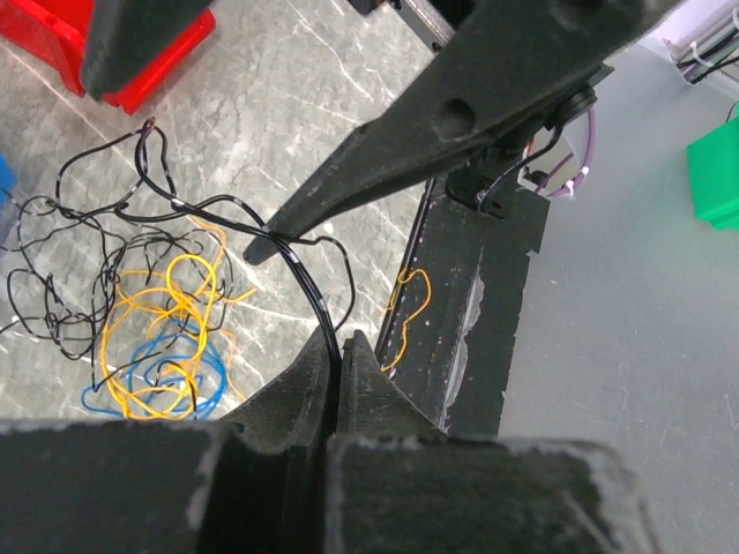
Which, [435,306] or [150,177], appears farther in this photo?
[435,306]

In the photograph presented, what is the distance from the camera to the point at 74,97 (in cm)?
40.5

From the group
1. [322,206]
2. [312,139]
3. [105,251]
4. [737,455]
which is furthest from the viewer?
[737,455]

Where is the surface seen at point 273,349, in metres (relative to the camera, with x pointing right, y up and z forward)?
(-0.076, -0.057, 0.395)

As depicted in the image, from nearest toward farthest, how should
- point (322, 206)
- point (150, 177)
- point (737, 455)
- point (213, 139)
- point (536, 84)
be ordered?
point (536, 84), point (322, 206), point (150, 177), point (213, 139), point (737, 455)

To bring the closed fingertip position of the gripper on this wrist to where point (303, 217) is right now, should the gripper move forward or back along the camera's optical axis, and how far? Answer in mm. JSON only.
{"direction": "back", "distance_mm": 21}

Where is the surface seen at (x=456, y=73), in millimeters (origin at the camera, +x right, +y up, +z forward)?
(17, 39, 96)

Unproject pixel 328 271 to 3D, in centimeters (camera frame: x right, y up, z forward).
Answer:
(-3.5, 0.4, 42.8)

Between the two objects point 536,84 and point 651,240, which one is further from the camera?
point 651,240

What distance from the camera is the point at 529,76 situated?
8.8cm

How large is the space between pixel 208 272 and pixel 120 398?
11.2cm

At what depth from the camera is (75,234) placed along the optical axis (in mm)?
373

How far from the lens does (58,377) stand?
34.2 cm

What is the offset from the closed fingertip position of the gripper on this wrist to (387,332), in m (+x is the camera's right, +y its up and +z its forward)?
(0.023, -0.029, 0.278)

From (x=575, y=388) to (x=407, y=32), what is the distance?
406 millimetres

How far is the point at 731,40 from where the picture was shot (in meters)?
0.620

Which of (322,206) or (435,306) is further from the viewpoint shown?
(435,306)

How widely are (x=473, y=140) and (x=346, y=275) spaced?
1.090 ft

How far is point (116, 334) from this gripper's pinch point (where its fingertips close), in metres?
0.278

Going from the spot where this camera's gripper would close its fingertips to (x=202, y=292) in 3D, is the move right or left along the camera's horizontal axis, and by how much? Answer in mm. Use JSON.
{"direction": "left", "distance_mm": 124}

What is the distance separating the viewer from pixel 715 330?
54.8 cm

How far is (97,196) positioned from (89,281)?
0.227 feet

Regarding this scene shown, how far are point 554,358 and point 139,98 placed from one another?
42.5 cm

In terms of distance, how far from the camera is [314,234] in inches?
17.10

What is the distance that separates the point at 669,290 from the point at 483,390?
26.7 centimetres

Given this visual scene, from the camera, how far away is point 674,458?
1.577ft

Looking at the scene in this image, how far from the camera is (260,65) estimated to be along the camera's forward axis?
0.470 m
